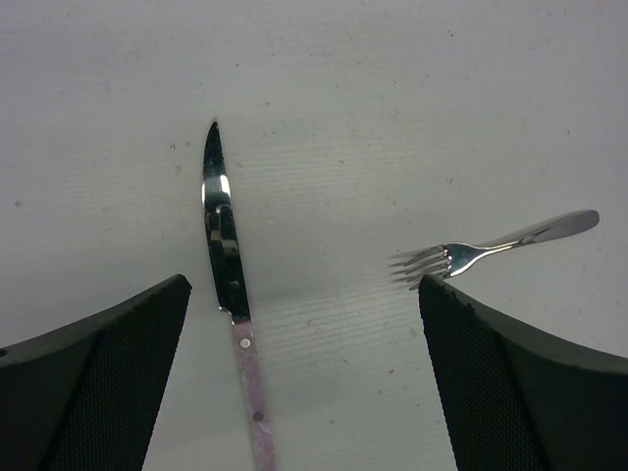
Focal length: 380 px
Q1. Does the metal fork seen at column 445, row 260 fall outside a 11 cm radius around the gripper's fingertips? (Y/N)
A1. Y

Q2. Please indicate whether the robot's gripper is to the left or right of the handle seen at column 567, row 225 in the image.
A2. left

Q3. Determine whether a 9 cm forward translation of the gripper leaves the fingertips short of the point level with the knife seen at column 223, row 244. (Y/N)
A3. N

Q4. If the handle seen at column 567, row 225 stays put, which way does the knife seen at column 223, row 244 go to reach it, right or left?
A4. right

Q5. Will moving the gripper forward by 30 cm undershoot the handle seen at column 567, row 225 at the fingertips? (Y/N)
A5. N

